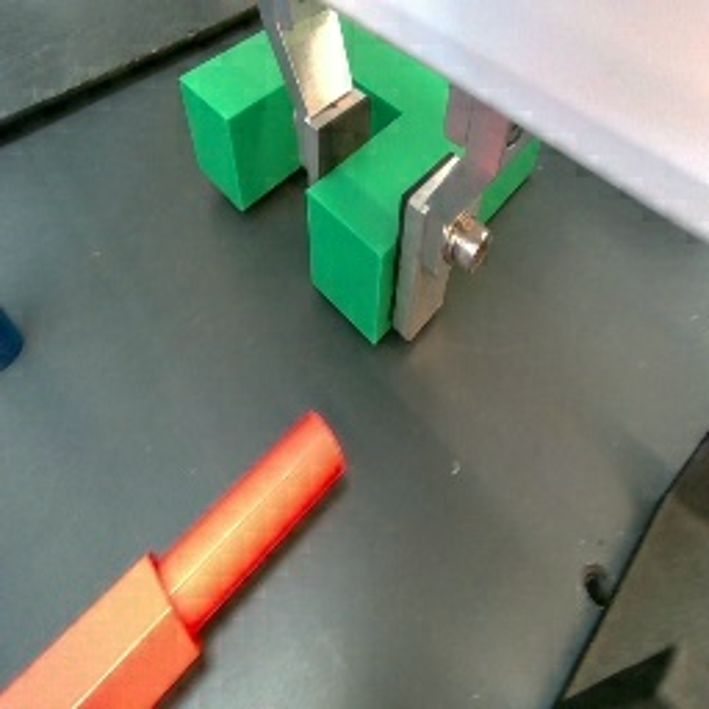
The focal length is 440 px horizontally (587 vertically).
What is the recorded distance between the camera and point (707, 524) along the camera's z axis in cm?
10.5

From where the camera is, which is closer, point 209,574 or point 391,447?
point 209,574

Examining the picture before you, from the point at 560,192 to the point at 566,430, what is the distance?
0.089m

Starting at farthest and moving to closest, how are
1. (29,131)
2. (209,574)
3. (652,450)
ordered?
(29,131), (652,450), (209,574)

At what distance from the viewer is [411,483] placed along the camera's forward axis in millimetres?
120

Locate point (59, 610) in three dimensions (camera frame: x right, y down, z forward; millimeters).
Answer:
(-71, 47, 106)

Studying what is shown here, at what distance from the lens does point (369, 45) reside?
0.176 m

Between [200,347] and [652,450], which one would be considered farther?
[200,347]

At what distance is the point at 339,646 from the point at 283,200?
0.426 ft

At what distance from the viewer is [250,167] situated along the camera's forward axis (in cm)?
16.6

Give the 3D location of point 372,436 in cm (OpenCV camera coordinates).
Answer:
(0.8, 1.7, 12.7)

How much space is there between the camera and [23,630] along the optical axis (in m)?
0.104

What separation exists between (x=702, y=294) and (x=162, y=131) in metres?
0.232

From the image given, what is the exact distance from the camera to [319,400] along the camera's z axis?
133 mm

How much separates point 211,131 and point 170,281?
45 mm

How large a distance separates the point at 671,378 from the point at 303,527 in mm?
119

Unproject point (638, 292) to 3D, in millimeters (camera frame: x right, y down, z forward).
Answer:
(103, -17, 152)

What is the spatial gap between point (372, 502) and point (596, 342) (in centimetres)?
8.6

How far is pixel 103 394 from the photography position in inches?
5.37

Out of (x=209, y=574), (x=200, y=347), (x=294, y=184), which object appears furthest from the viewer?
(x=294, y=184)

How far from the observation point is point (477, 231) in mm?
110

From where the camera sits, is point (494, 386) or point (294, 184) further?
point (294, 184)

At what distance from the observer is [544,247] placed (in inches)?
6.44
